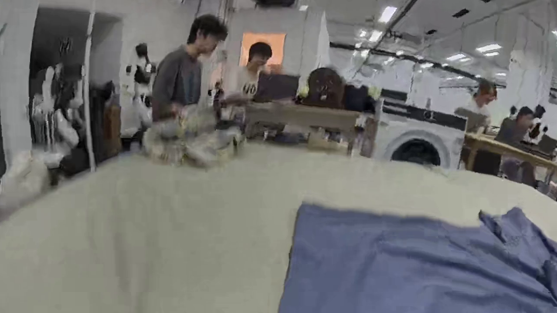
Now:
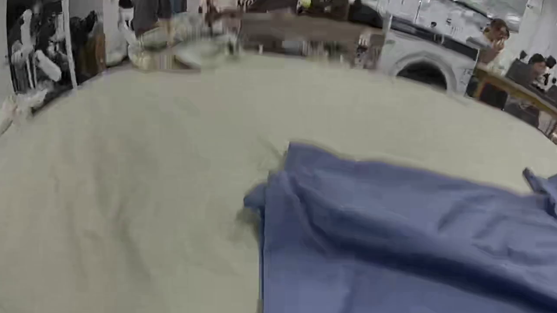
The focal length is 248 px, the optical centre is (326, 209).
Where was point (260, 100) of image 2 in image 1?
[260, 202]
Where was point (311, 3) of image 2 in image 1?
[309, 93]
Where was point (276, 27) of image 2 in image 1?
[279, 115]
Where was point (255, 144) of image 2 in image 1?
[254, 248]
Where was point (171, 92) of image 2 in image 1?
[182, 189]
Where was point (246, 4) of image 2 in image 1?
[251, 90]
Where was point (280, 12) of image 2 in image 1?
[281, 102]
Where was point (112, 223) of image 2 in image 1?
[136, 311]
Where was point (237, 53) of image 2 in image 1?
[242, 148]
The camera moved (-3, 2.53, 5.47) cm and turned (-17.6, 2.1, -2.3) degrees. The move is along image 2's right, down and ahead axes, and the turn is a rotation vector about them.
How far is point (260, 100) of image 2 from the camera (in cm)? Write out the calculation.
Same point in image 1: (260, 202)
Lens distortion: too large to triangulate
Estimated depth ≈ 40.7 cm
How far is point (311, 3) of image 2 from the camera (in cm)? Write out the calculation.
Same point in image 1: (309, 93)
Lens distortion: too large to triangulate
Estimated depth ≈ 103.9 cm
